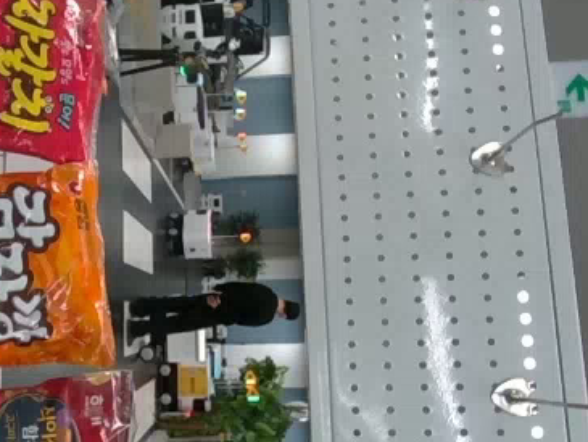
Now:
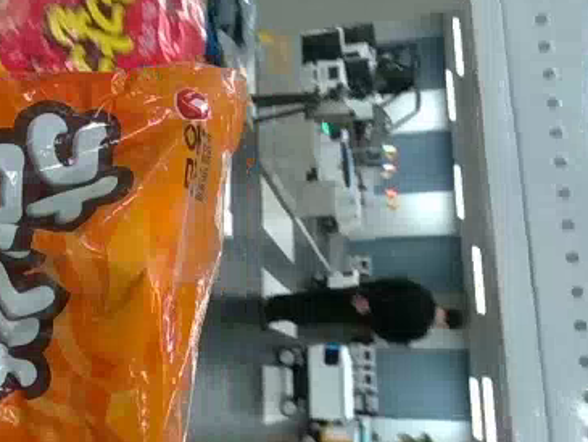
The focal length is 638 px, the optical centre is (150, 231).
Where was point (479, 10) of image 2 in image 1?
[299, 70]
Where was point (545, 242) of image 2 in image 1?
[331, 229]
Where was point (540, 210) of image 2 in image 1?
[330, 209]
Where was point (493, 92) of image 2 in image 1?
[306, 129]
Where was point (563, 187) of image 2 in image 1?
[343, 194]
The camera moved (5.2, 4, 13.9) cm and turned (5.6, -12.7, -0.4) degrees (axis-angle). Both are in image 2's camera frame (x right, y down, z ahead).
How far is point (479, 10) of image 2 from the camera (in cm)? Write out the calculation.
Same point in image 1: (299, 70)
Lens distortion: small
Corrected for the turn = (299, 70) rotated by (-5.6, 12.7, 0.4) degrees = (455, 127)
Disparity in y = 127 − 10 = 117 px
Pixels from centre = 127 − 231 = -104 px
Depth = (focal length × move down − pixels from centre × move ahead) ÷ disparity = (638 × 4 − (-104) × 13.9) ÷ 117 = (2552 − (-1445.6)) ÷ 117 = 3997.6 ÷ 117 = 34.2 cm
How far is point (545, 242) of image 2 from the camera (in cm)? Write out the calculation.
Same point in image 1: (331, 229)
Lens distortion: small
Corrected for the turn = (331, 229) rotated by (-5.6, 12.7, 0.4) degrees = (498, 297)
Disparity in y = 297 − 242 = 55 px
Pixels from centre = 297 − 231 = 66 px
Depth = (focal length × move down − pixels from centre × move ahead) ÷ disparity = (638 × 4 − 66 × 13.9) ÷ 55 = (2552 − 917.4) ÷ 55 = 1634.6 ÷ 55 = 29.7 cm
